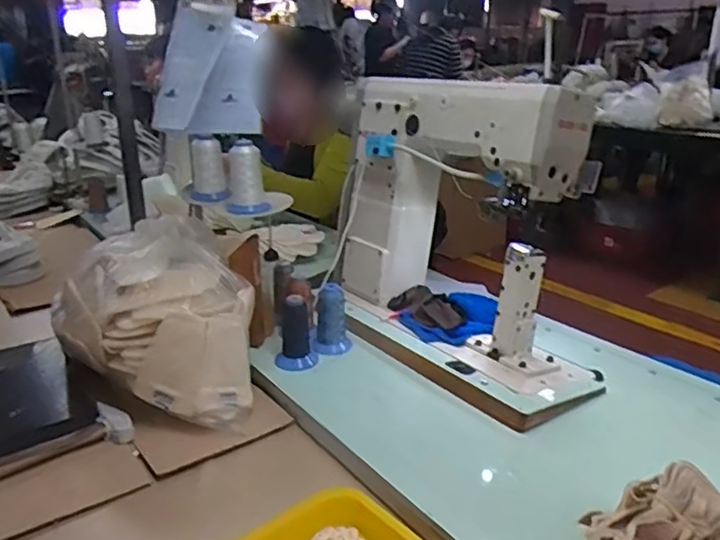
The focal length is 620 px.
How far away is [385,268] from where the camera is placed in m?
1.146

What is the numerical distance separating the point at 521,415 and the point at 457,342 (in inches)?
8.40

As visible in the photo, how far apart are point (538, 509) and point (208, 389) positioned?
2.142 feet

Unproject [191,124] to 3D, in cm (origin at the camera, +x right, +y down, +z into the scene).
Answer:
(-28.3, -24.5, 104.9)

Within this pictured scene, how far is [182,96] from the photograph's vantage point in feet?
3.299

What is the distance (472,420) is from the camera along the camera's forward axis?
44.17 inches

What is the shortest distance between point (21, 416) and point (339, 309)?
1.594 feet

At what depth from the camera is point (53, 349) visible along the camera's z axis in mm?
1026

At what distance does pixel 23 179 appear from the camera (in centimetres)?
206.7

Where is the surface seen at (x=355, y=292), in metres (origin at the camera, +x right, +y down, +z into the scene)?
(-0.008, 0.042, 1.168)

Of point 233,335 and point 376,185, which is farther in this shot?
point 376,185

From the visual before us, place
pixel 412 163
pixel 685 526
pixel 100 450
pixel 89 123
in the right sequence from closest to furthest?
pixel 685 526
pixel 100 450
pixel 412 163
pixel 89 123

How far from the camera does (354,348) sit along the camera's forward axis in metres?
1.048

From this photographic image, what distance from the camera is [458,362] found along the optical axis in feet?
3.103

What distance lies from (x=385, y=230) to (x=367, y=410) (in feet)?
1.089

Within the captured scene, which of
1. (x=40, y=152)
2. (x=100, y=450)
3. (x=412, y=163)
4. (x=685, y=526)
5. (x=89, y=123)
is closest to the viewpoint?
(x=685, y=526)

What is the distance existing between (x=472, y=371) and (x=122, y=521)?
0.510 metres

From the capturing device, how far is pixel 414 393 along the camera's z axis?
43.49 inches

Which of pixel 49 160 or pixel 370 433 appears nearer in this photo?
pixel 370 433

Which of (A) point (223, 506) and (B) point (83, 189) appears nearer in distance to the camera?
(A) point (223, 506)

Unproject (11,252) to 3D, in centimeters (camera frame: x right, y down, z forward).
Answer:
(-80.3, -4.1, 143.6)

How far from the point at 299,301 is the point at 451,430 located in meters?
0.398

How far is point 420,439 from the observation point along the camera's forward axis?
113.6 centimetres
